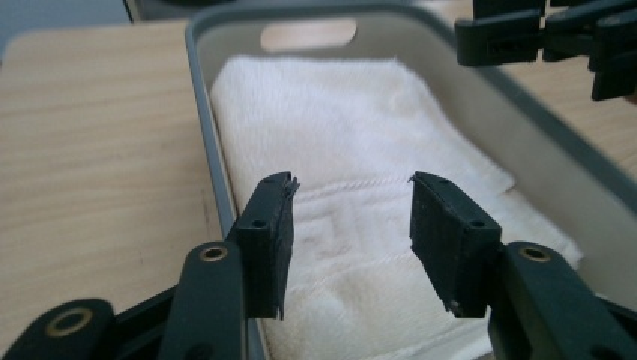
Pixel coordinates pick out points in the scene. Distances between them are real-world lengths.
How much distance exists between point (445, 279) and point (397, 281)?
2.91 inches

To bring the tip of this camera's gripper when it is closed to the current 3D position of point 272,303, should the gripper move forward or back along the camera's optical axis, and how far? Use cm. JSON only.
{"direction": "back", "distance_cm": 3.7}

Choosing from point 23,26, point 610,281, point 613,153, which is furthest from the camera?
point 23,26

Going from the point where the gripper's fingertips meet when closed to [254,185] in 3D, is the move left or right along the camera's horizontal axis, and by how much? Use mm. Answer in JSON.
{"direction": "left", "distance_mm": 42}

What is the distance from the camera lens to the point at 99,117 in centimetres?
27.3

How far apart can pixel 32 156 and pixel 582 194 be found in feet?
1.195

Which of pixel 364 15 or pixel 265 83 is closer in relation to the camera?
pixel 265 83

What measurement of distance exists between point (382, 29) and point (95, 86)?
0.265m

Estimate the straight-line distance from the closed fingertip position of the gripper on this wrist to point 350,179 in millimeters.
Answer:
64

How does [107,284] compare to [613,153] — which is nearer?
[107,284]

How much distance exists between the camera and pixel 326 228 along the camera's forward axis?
16.0cm

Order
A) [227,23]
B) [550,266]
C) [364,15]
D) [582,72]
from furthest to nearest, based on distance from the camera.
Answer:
[582,72] > [364,15] > [227,23] > [550,266]

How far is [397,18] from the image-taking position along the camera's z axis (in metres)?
0.275

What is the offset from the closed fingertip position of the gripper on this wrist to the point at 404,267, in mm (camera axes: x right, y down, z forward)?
(31, 35, 42)

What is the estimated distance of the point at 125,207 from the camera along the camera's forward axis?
0.726 ft

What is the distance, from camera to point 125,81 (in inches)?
12.01

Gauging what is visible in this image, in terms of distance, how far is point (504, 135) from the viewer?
217mm

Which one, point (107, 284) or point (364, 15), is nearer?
point (107, 284)

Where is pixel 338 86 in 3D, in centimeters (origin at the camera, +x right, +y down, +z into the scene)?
(1.5, -6.6, 23.2)

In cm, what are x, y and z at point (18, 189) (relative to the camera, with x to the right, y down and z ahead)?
(-20.5, 0.7, 22.1)

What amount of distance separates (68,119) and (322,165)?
23.2 centimetres

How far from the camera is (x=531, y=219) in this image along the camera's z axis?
201mm

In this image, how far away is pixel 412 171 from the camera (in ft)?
0.639

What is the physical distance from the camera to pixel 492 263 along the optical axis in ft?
0.235

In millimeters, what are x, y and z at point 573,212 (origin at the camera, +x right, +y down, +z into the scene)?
(146, 19, 184)

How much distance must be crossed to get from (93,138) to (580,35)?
317 mm

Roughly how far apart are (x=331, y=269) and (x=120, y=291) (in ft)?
0.417
